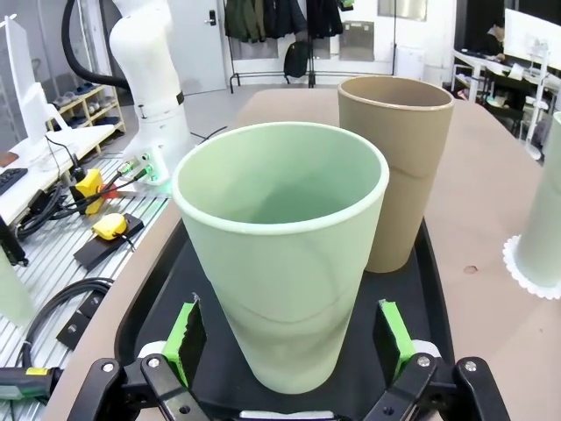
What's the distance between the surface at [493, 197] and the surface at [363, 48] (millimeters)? roughly 3869 mm
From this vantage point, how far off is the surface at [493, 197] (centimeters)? roughly 36.0 cm
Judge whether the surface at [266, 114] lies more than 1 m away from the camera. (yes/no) no
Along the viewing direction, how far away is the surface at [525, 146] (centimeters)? roughly 218.8 cm
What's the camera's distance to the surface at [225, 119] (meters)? roughly 3.019 m
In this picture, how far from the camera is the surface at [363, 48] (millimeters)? roughly 3501 mm
